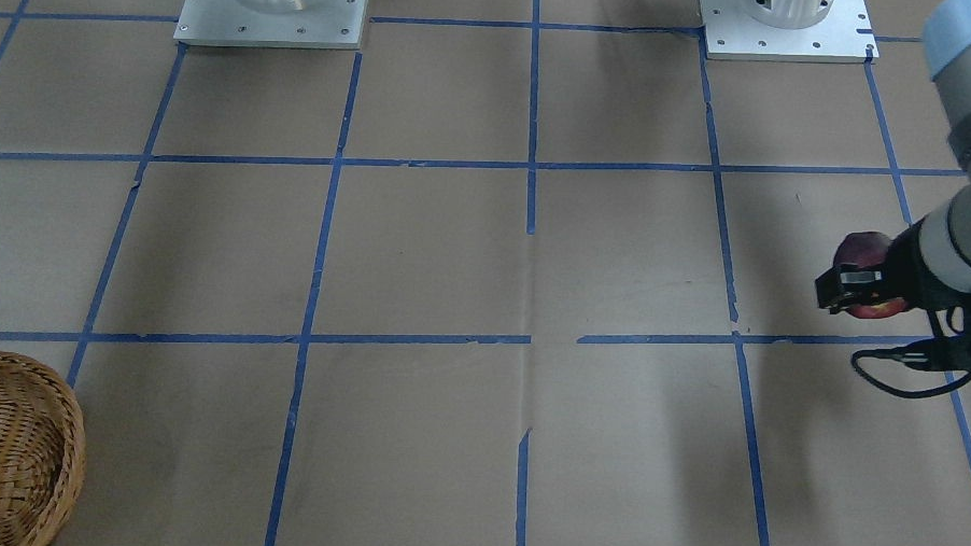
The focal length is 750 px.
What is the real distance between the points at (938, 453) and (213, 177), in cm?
91.1
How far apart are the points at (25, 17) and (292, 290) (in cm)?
60.6
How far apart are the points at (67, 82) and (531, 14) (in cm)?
63.0
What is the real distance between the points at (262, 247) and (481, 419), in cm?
34.4
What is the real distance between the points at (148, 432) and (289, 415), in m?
0.142
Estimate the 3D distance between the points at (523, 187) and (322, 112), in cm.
29.3
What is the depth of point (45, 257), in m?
0.872
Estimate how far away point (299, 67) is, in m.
1.035
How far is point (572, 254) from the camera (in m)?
0.906
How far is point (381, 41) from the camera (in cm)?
105.8
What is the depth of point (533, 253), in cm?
90.6
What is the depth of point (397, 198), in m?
0.938
